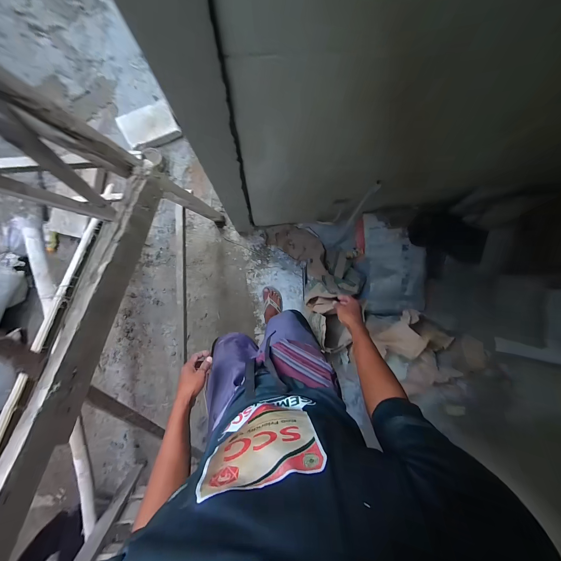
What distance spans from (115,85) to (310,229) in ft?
4.790

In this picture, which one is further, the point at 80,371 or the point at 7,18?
the point at 7,18

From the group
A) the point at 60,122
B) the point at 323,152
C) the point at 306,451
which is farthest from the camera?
the point at 323,152

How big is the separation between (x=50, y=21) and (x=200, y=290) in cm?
175.6

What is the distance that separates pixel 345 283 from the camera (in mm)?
1319

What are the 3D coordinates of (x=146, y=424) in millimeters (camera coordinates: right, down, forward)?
(-398, 426, 705)

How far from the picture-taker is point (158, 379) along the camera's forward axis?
1.481m

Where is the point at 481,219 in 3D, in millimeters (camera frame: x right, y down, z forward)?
(1048, -319, 1243)

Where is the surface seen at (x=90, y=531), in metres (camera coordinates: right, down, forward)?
(-0.853, 1.128, 1.068)

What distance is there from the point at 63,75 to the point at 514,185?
2.497m

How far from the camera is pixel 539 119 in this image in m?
1.004

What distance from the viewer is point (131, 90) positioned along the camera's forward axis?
146.4cm

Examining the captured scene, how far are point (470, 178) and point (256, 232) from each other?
47.63 inches

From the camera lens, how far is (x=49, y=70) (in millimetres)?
1385

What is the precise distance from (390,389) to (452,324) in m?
1.125

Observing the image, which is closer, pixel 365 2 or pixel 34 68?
pixel 365 2

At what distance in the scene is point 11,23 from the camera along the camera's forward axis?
1319 mm

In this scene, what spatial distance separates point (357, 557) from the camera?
165 millimetres

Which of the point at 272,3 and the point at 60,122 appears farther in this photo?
the point at 272,3

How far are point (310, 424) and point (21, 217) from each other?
179.2cm

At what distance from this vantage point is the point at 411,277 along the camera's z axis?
1329 mm

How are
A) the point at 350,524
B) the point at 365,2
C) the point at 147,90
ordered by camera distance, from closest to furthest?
the point at 350,524 → the point at 365,2 → the point at 147,90

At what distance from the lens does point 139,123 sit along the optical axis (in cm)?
136.1
